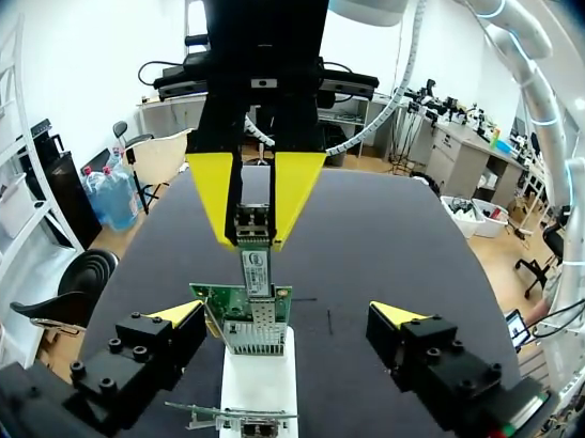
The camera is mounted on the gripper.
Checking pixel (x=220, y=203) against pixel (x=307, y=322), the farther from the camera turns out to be pixel (x=307, y=322).
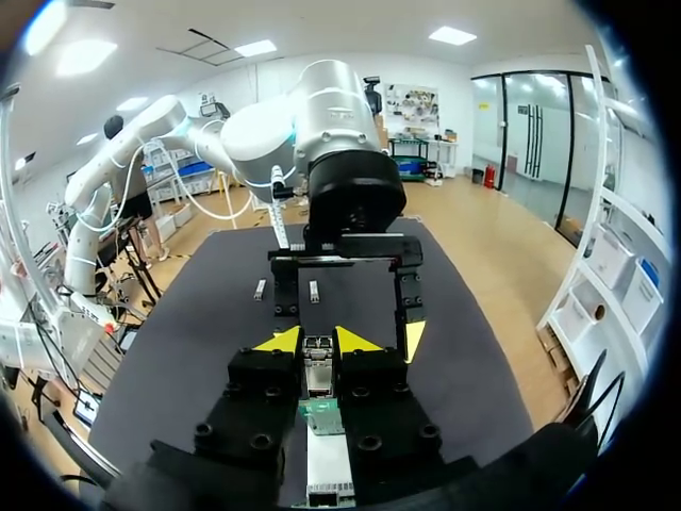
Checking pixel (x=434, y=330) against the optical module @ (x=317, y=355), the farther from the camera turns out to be pixel (x=434, y=330).
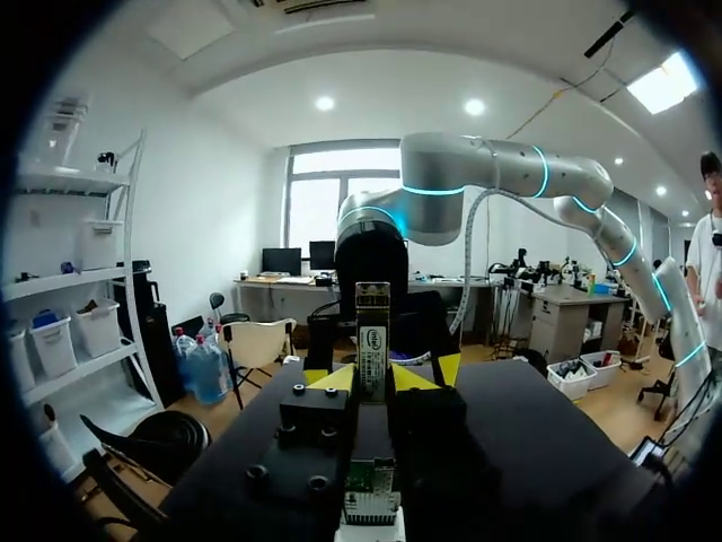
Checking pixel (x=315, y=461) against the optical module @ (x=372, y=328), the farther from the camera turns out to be the optical module @ (x=372, y=328).
